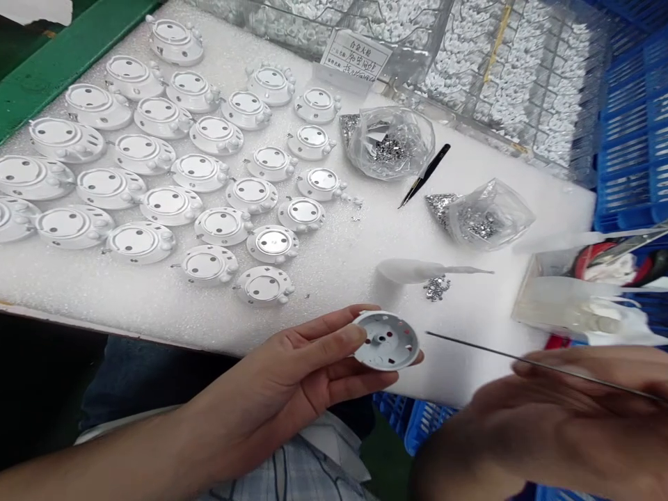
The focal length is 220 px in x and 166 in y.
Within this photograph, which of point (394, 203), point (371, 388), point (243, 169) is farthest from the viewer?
point (394, 203)

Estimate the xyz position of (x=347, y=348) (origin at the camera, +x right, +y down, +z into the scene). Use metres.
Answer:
(0.007, 0.075, 0.128)

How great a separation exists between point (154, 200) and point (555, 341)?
428 millimetres

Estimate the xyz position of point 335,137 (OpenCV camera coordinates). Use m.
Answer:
(0.000, -0.156, 0.232)

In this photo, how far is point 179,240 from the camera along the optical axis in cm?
17.3

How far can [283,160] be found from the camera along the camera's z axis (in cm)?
19.2

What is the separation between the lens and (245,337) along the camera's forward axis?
0.574ft

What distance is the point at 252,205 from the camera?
178 mm

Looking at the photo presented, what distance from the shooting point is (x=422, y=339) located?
0.219 m

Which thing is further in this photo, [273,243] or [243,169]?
[243,169]

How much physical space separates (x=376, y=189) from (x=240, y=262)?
166 millimetres

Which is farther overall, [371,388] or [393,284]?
[393,284]

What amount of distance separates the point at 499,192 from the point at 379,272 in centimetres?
15.3

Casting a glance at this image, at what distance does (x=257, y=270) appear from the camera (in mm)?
176

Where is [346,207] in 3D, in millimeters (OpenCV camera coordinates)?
(11, -56, 220)

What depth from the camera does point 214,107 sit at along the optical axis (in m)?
0.195

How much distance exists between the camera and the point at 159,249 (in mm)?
154

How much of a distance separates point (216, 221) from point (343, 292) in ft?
0.441

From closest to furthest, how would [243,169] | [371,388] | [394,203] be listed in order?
1. [371,388]
2. [243,169]
3. [394,203]

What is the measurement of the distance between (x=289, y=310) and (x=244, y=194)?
135mm

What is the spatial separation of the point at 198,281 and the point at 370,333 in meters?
0.135

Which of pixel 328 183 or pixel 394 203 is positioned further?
pixel 394 203

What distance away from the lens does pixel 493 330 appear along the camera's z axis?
24.6 centimetres
